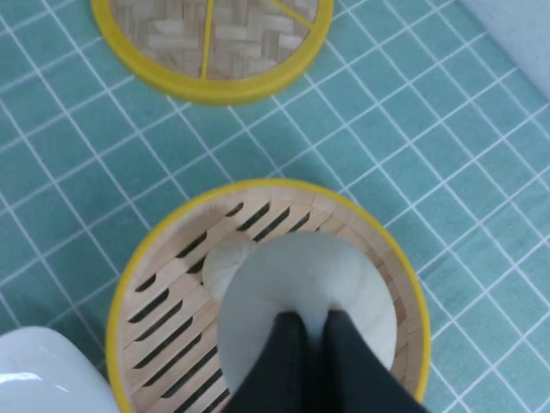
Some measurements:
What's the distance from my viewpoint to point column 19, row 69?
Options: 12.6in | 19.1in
19.1in
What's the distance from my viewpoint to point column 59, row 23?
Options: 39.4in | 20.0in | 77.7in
20.0in
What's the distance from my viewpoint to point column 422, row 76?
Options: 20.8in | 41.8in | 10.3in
20.8in
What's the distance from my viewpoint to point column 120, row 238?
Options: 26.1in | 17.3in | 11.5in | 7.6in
17.3in
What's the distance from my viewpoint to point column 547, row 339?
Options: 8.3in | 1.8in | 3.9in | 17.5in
17.5in
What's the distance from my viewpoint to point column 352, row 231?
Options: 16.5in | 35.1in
16.5in
